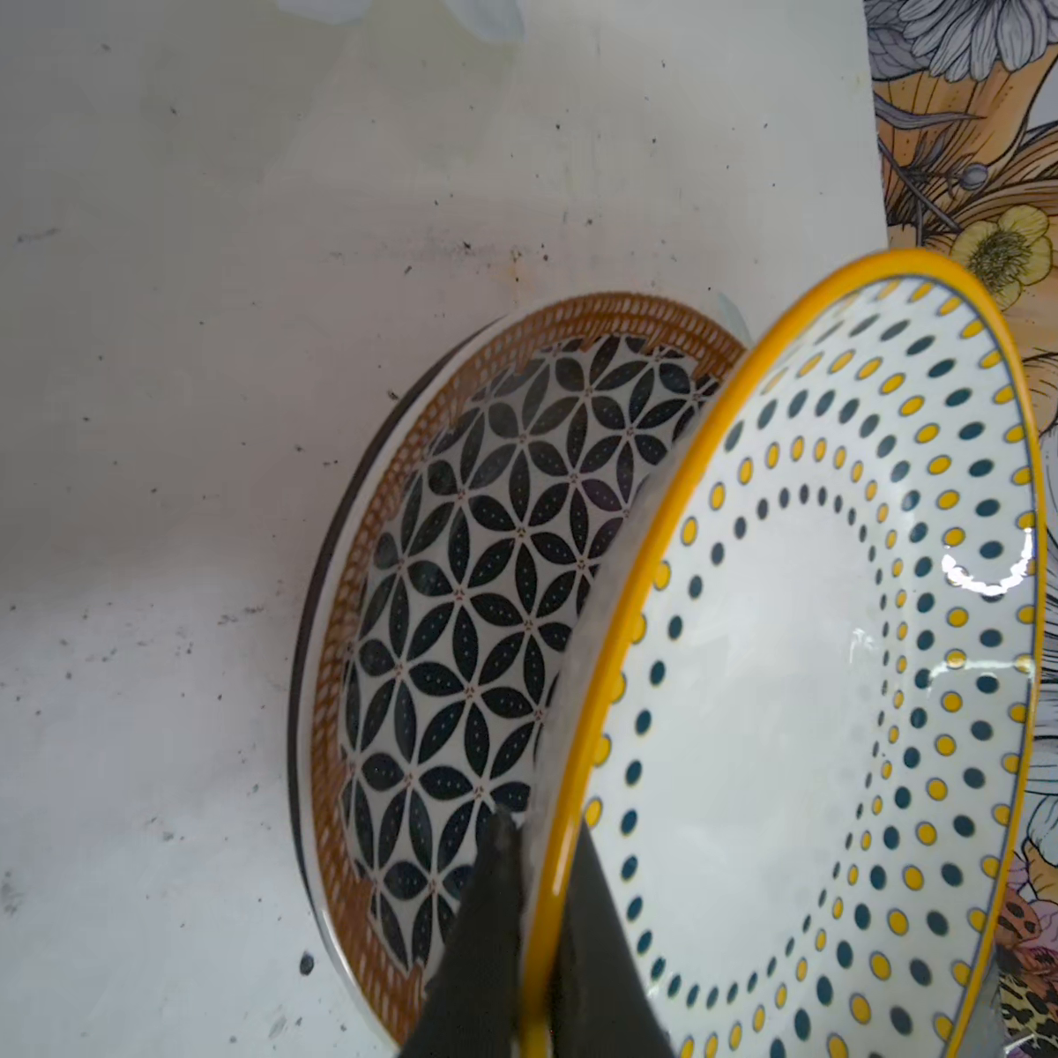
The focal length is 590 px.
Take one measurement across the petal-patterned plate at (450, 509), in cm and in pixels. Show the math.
Actual span ~ 14.4 cm
Edge pixels: (313, 903), (606, 294)
Span in pixels = sqrt((606 - 313)**2 + (903 - 294)**2) = 676 px
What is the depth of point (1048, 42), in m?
0.358
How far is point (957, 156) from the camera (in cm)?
40.1
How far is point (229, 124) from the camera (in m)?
0.147
